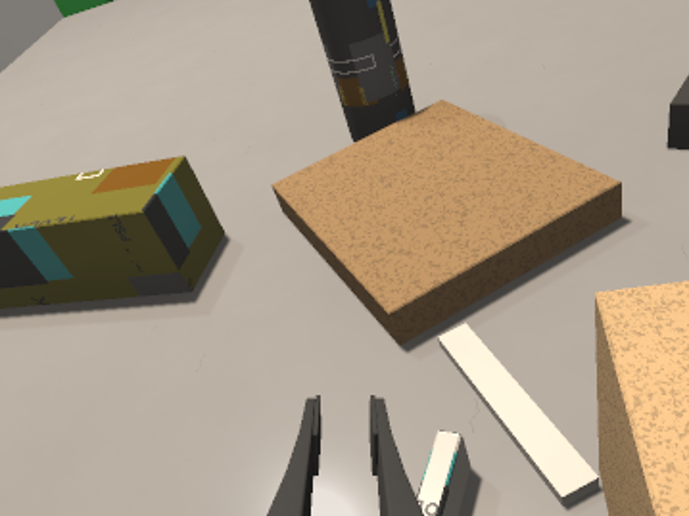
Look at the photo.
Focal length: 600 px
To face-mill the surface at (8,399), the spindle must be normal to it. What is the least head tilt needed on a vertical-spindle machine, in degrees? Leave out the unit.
0
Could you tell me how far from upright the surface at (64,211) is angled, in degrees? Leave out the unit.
89
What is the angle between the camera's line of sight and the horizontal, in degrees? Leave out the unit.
35
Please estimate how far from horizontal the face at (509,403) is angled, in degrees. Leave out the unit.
0
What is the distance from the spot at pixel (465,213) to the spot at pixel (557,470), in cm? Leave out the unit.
15.0
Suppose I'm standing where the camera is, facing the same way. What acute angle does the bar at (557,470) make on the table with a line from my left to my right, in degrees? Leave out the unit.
69
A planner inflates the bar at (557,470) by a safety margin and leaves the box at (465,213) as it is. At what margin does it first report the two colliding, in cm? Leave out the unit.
1.3
